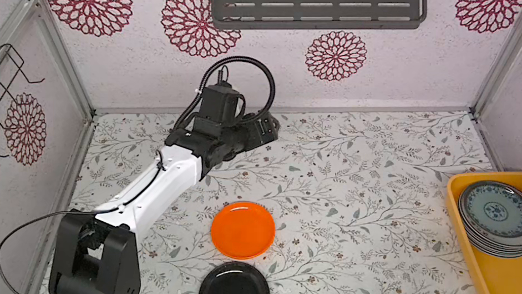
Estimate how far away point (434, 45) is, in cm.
113.4
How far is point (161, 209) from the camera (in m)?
0.569
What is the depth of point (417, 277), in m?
0.918
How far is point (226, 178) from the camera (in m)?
1.084
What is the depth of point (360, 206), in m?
1.036
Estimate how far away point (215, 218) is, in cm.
100.5
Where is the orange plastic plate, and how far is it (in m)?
(241, 230), 0.999 m
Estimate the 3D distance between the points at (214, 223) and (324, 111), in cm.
49.3
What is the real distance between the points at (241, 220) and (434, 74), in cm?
70.8
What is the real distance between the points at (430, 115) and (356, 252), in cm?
53.1
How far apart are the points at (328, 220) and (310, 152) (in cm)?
22.0
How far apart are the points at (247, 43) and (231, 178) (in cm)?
36.7
